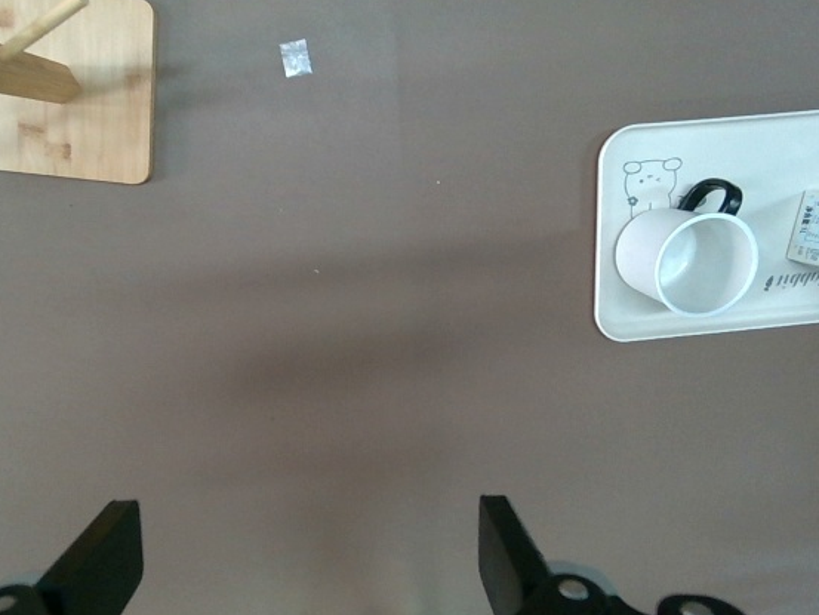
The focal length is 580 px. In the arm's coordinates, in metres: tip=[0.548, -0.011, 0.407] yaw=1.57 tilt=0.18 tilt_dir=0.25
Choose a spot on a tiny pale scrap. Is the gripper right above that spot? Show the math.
Tiny pale scrap: pixel (296, 61)
Going straight down, the gripper lands at: (319, 246)
Gap right in the image: about -0.015 m
Gap up in the image: about 0.171 m
Image right, in the arm's axes = (cos(yaw), sin(yaw)) = (cos(1.57), sin(1.57)) = (0.001, 1.000)
Image up, in the arm's axes = (-sin(yaw), cos(yaw)) = (-1.000, 0.001)
Move = gap right * image right + gap up * image up = -0.015 * (0.001, 1.000) + 0.171 * (-1.000, 0.001) = (-0.171, -0.015) m
New position = tip + move = (0.548, -0.011) + (-0.171, -0.015) = (0.377, -0.026) m
Length of the move = sqrt((-0.171)^2 + (-0.015)^2) = 0.172 m
Lined up (within 0.02 m)? 0.172 >= 0.02, so no
